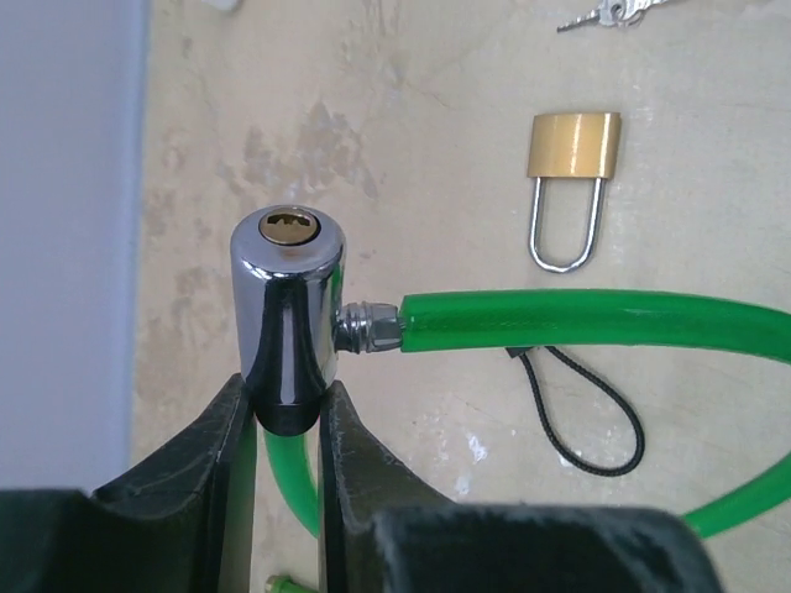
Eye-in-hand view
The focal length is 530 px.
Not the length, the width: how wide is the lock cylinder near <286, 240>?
19 millimeters
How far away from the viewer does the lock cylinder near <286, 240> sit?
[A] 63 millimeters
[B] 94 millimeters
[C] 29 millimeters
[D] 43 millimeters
[B] 94 millimeters
